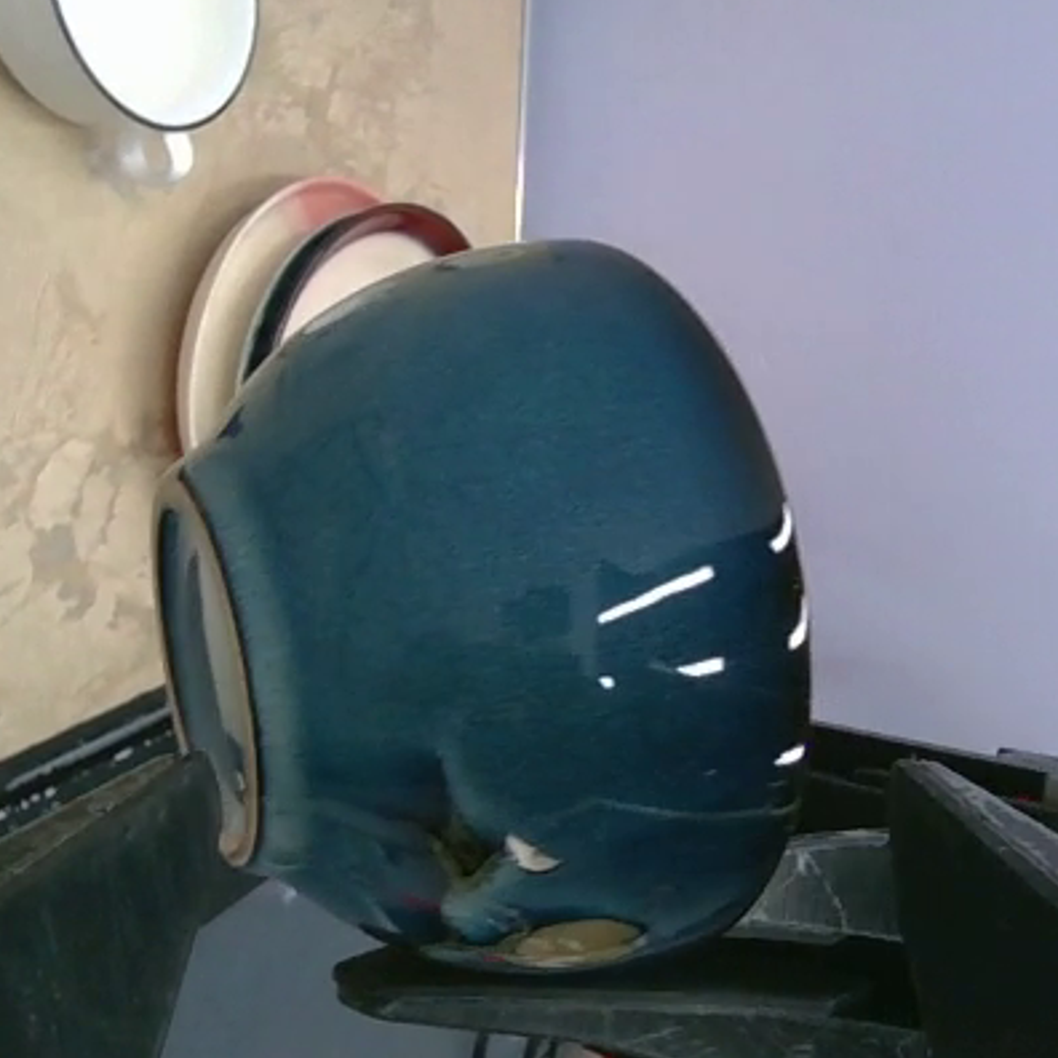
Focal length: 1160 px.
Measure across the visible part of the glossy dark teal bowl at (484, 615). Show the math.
True span ≈ 10.2 cm
Opposite edges: (436, 264), (530, 968)
Span in the image = sqrt((530 - 436)^2 + (968 - 264)^2) = 710 px
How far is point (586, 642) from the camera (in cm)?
14.2
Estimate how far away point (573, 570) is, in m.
0.142
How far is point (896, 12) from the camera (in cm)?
72.4
